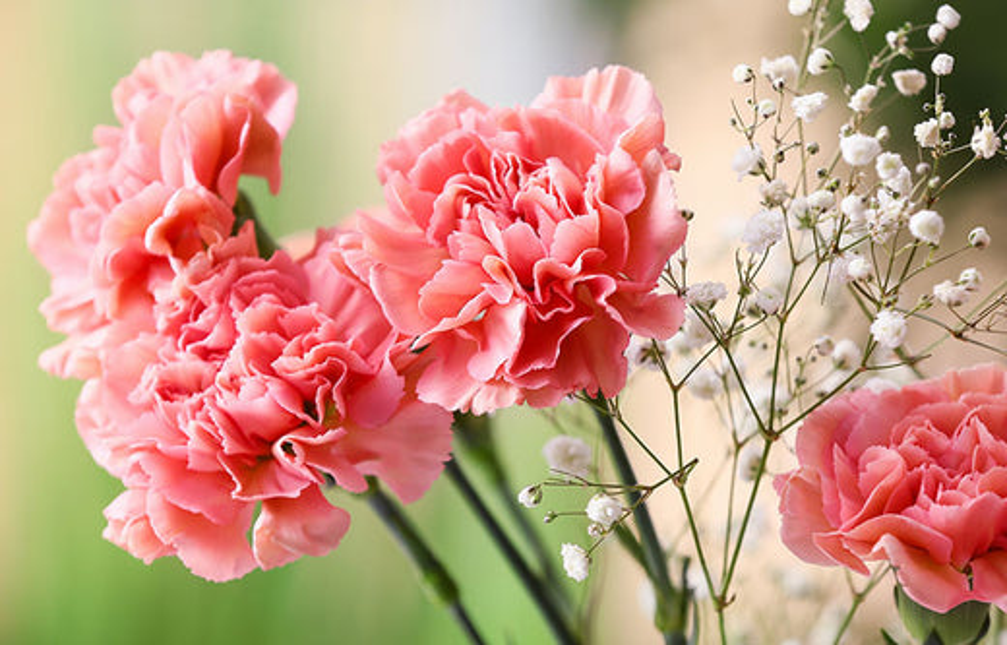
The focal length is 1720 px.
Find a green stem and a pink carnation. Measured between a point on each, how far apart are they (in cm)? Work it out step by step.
Green stem: pixel (645, 533), depth ≈ 31.6 cm
Pink carnation: pixel (256, 413), depth ≈ 30.2 cm
Gap in the image plane ≈ 7.3 cm
Depth gap = 31.6 - 30.2 = 1.4 cm
Distance = √(gap in the image plane² + depth gap²) = √(7.3² + 1.4²) = 7.4 cm
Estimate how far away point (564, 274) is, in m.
0.286
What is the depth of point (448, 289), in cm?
29.2
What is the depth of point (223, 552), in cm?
30.8
